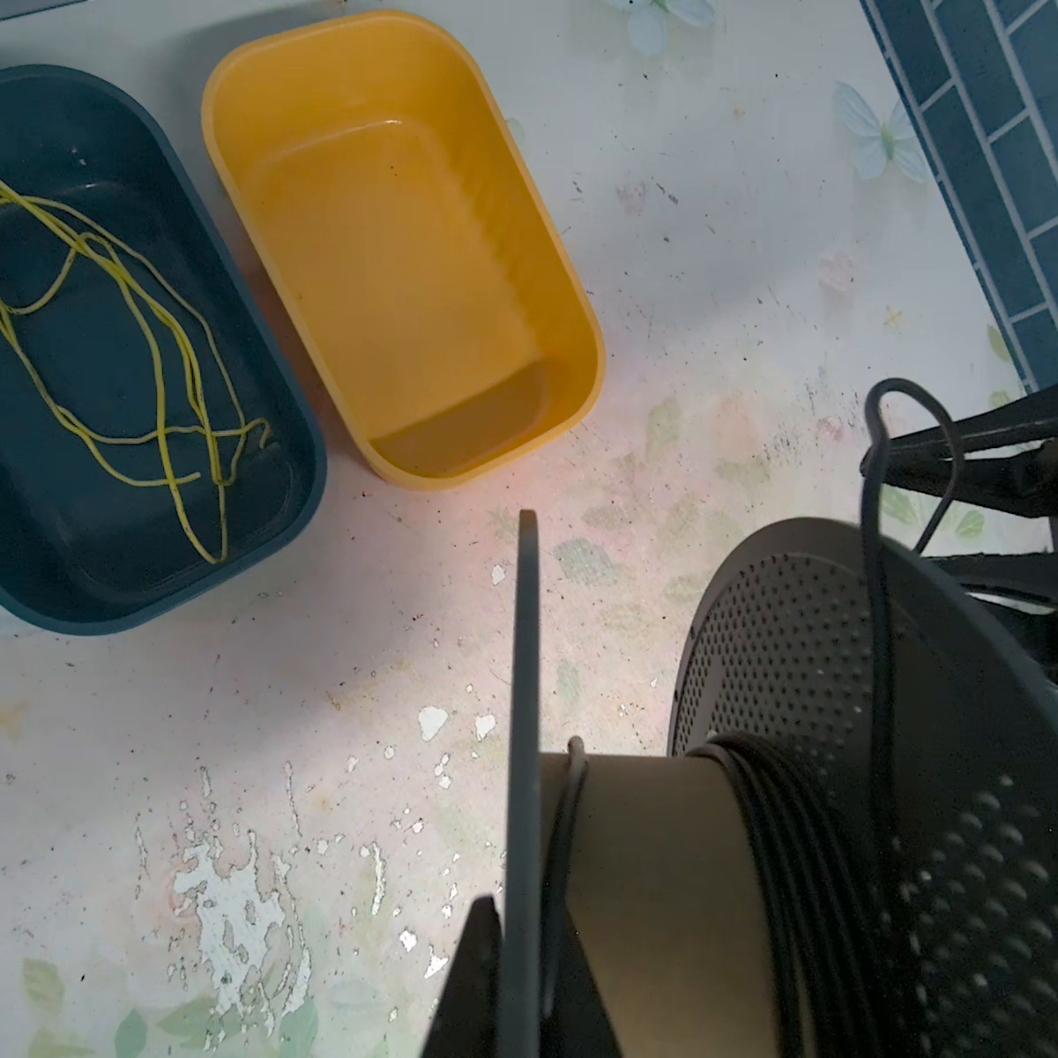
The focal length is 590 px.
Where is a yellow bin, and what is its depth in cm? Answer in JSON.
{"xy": [362, 152], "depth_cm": 38.8}
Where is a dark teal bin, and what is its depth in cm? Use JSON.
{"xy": [74, 545], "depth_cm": 33.0}
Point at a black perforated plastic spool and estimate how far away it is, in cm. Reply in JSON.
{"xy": [1056, 960], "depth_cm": 6.9}
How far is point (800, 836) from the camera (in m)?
0.115
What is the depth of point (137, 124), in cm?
29.9
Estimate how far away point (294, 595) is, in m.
0.366
